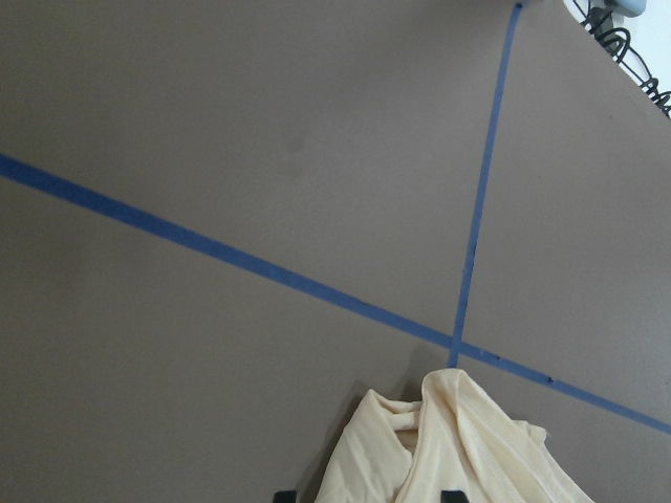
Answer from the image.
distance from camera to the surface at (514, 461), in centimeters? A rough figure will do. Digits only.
36

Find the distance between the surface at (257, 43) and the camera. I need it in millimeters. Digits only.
311

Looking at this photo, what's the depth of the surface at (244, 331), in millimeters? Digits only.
285

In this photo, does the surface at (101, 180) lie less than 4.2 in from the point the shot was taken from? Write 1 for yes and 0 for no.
0

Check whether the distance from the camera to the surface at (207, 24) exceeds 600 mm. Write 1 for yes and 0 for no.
0

